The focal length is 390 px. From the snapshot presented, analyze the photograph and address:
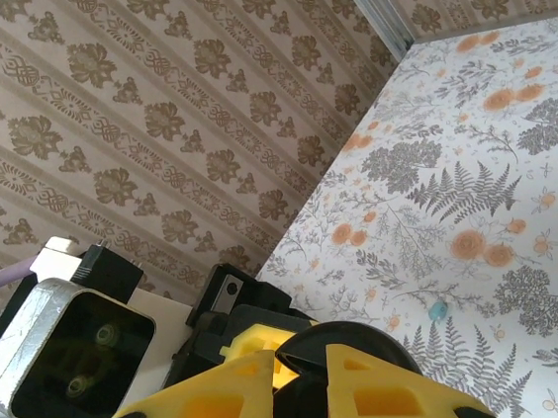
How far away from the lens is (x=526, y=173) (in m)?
0.453

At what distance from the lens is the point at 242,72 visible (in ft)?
2.395

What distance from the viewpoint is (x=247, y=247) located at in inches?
31.98

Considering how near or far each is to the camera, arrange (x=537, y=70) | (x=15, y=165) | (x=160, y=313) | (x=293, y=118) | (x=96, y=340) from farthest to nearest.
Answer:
1. (x=293, y=118)
2. (x=15, y=165)
3. (x=537, y=70)
4. (x=160, y=313)
5. (x=96, y=340)

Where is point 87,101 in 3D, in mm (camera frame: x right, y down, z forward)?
(-304, -171, 626)

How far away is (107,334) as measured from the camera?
13.5cm

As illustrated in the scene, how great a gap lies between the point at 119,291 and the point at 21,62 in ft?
1.909

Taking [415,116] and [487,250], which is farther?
[415,116]

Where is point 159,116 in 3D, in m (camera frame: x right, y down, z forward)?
(-0.206, -0.161, 0.681)

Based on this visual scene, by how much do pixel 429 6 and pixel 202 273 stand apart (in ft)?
2.270

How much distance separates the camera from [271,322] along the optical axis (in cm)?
14.9

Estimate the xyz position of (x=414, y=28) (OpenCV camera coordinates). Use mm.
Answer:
(292, -391, 827)

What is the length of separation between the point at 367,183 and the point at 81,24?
0.514 meters

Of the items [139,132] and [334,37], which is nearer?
[139,132]

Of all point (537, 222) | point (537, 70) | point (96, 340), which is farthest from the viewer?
point (537, 70)

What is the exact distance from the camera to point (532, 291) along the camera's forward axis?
376mm

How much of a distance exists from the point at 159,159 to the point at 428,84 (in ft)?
1.644

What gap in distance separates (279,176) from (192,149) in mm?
189

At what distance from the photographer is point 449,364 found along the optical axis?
1.299 ft

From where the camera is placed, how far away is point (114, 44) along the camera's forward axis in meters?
0.626

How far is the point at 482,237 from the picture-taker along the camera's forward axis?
44.9 cm

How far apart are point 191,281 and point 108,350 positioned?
0.651m
